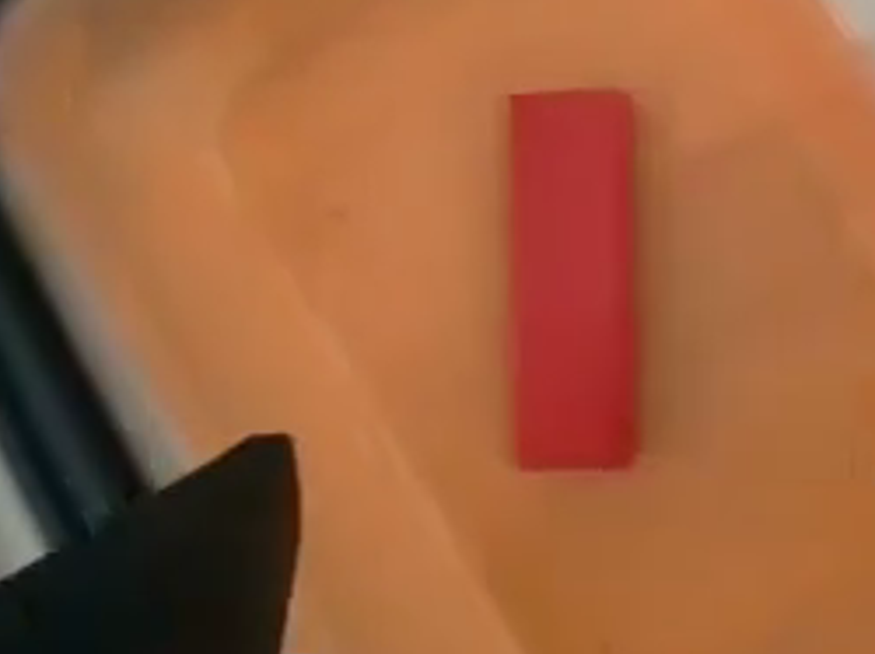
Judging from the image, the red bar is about 7.6 cm long.
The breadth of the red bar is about 2.5 cm.
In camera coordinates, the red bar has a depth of 22.9 cm.
